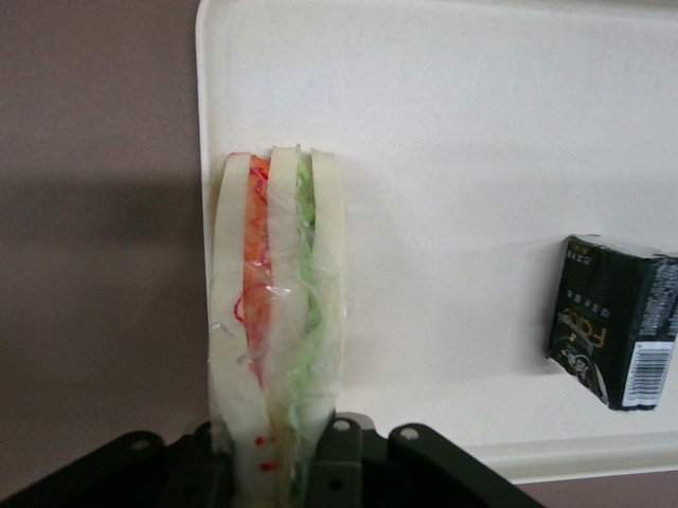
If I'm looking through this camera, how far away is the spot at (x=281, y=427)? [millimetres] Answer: ~122 mm
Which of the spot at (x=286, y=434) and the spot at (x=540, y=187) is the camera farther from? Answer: The spot at (x=540, y=187)
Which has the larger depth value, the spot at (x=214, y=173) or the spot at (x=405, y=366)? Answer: The spot at (x=405, y=366)
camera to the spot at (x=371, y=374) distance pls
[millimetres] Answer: ~228 mm
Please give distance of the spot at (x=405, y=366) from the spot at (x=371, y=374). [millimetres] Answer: ~20 mm
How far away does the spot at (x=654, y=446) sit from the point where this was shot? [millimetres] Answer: ~265 mm
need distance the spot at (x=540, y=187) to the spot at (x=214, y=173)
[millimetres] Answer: ~167 mm
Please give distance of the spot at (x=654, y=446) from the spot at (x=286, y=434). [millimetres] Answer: ~271 mm
